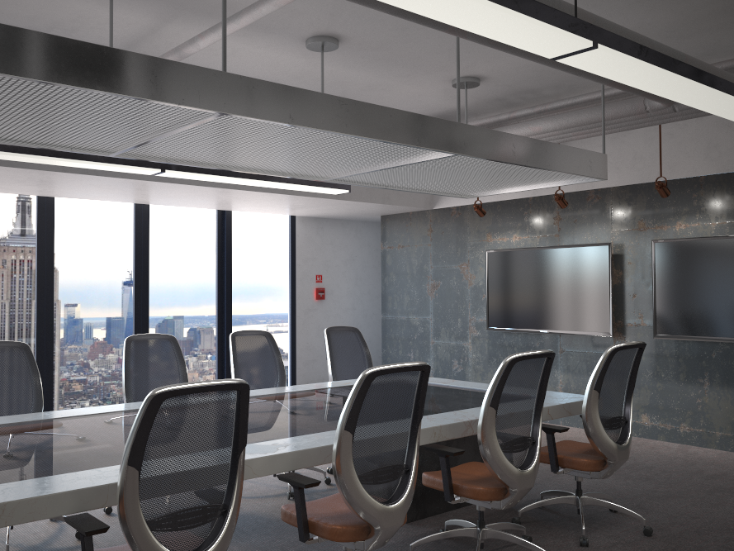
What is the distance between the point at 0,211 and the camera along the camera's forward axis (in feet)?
25.8

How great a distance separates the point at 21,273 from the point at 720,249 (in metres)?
7.14

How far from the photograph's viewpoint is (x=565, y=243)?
8.07m

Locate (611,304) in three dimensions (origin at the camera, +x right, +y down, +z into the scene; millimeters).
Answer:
(2475, 292, 7503)

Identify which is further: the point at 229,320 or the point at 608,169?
the point at 229,320

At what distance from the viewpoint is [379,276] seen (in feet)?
37.5

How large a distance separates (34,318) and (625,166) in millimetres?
6568

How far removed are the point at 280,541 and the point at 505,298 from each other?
16.0ft

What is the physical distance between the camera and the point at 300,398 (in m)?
4.96

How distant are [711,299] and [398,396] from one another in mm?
4610

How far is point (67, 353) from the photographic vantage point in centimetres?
831

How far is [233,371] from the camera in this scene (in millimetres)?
5593

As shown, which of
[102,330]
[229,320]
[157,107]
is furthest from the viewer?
[229,320]

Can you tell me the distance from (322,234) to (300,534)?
7.68 m

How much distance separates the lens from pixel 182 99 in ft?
10.6

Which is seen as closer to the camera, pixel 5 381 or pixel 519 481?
pixel 519 481

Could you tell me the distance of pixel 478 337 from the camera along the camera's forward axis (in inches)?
353

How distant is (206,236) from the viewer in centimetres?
953

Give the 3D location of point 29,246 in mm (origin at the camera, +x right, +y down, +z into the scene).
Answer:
(-3766, -322, 8055)

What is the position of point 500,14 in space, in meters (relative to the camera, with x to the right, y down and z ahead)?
(0.48, -0.93, 2.62)

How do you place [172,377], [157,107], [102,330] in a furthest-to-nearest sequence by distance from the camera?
[102,330] → [172,377] → [157,107]

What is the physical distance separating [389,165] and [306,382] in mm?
6090

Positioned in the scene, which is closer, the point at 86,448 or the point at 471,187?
the point at 86,448
